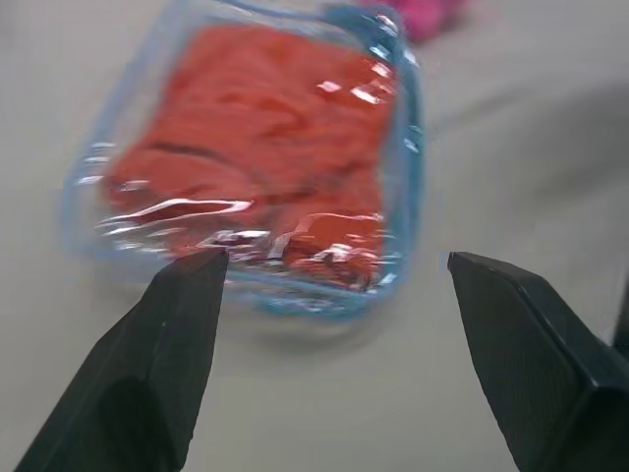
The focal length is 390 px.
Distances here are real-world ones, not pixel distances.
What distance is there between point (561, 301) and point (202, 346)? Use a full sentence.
The distance separating point (561, 301) and point (202, 346) is roughly 6.8 centimetres.
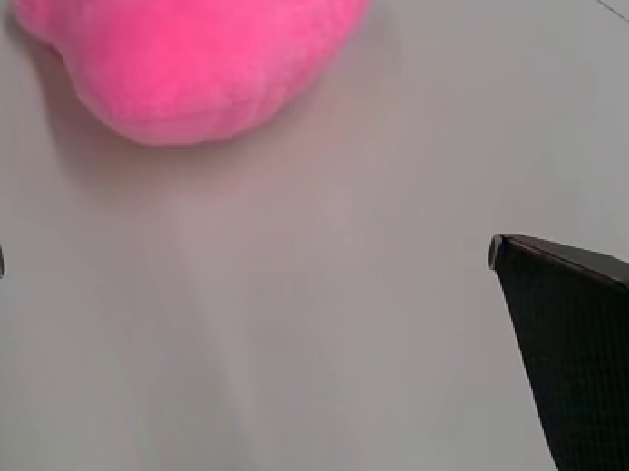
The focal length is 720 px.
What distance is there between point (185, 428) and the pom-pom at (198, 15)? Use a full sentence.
The distance separating point (185, 428) and the pom-pom at (198, 15) is roughly 10.6 centimetres.
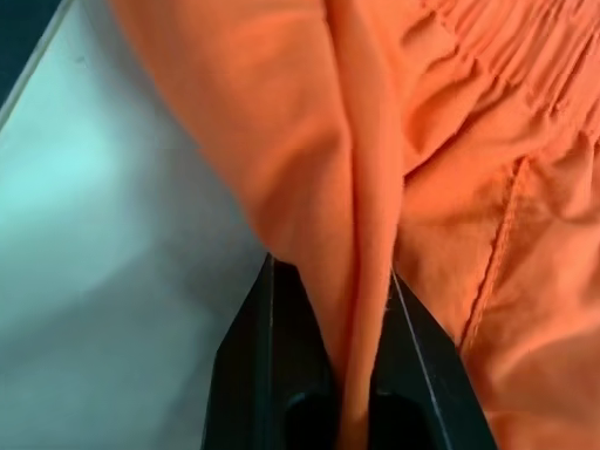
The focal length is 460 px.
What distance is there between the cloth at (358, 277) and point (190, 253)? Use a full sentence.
The distance separating the cloth at (358, 277) and point (190, 253) is roughly 4.0 centimetres.
